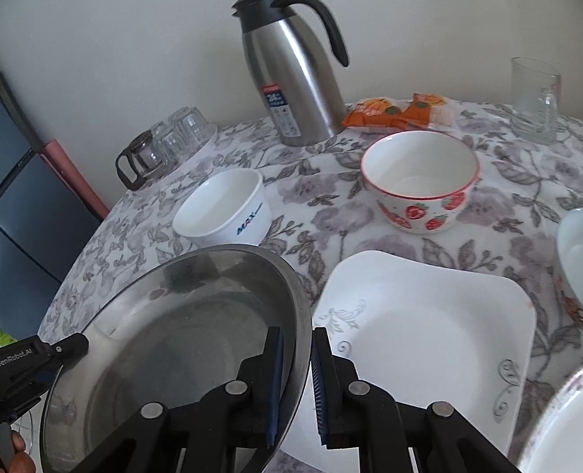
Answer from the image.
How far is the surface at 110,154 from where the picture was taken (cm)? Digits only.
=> 95.9
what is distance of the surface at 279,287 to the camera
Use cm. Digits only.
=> 15.7
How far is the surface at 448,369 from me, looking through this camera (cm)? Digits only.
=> 15.6
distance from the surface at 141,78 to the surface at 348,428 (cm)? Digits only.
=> 89.7
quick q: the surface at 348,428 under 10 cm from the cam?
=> yes
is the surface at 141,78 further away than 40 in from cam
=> no
